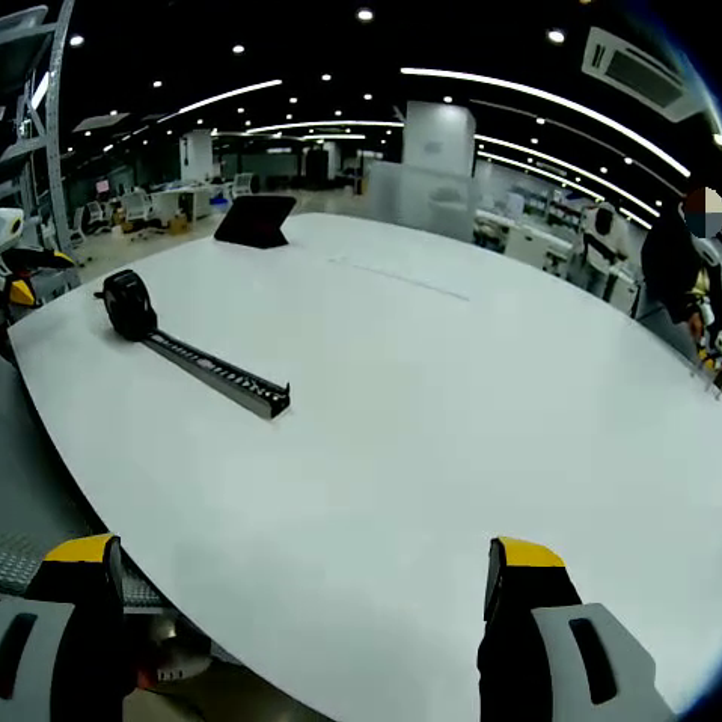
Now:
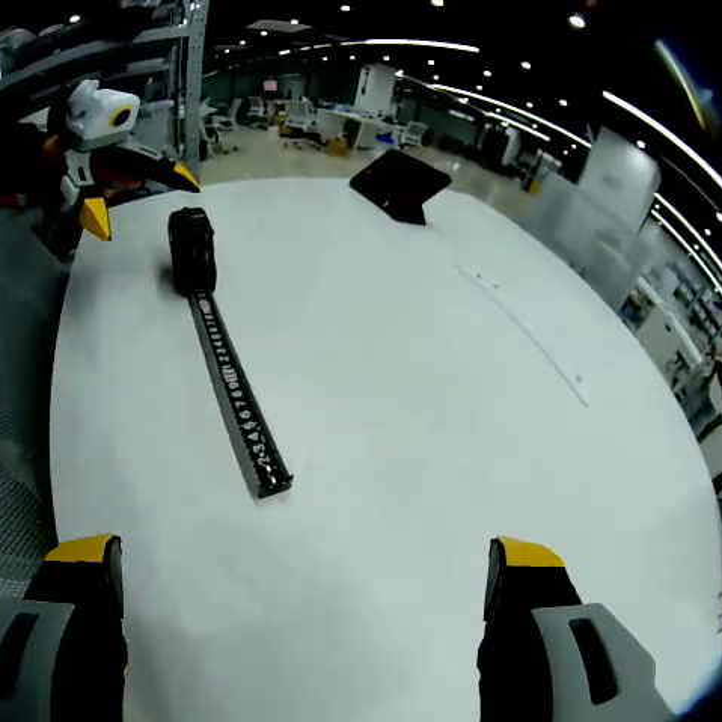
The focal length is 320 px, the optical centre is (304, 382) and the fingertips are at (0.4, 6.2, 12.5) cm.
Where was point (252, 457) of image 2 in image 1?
[252, 395]
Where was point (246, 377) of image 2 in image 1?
[218, 360]
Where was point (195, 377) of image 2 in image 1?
[176, 379]
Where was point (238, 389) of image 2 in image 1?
[217, 367]
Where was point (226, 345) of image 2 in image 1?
[191, 350]
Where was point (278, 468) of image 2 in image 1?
[275, 391]
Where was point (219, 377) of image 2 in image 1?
[197, 368]
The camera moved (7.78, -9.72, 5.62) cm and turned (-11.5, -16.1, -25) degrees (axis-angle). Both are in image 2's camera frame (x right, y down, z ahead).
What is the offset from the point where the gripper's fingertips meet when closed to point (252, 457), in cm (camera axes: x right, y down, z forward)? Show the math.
In image 1: (252, 395)
Lens distortion: small
Corrected for the turn = (252, 395) rotated by (11.5, 16.1, 25) degrees = (353, 328)
Shift in y = 328 - 457 = -129 px
Pixels from centre = 328 - 382 = -54 px
Depth = (focal length × move down - pixels from centre × move ahead) / shift = (320 × (-9.72) - (-54) × 5.62) / (-129) = (-3110.4 - (-303.48)) / (-129) = -2806.92 / (-129) = 21.8 cm
Right of the camera ≈ -3.7 cm
Down from the camera ≈ 5.3 cm
From the fingertips = (right, down, depth) - fingertips = (-3.7, 5.3, 21.8) - (0.4, 6.2, 12.5) = (-4.1, -0.9, 9.3) cm
Between the fingers? no
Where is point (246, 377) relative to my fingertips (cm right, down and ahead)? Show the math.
In image 1: (218, 360)
Lens distortion: small
Corrected for the turn = (218, 360) rotated by (11.5, 16.1, 25) degrees = (337, 281)
Shift in y = 281 - 377 = -96 px
Pixels from centre = 281 - 382 = -101 px
Depth = (focal length × move down - pixels from centre × move ahead) / shift = (320 × (-9.72) - (-101) × 5.62) / (-96) = (-3110.4 - (-567.62)) / (-96) = -2542.78 / (-96) = 26.5 cm
Right of the camera = (x - centre x) × depth / focal length = (246 - 304) × 26.5 / 320 = -4.8 cm
Down from the camera = (y - centre y) × depth / focal length = (377 - 382) × 26.5 / 320 = -0.4 cm
From the fingertips = (right, down, depth) - fingertips = (-4.8, -0.4, 26.5) - (0.4, 6.2, 12.5) = (-5.2, -6.6, 14.0) cm
Between the fingers? no
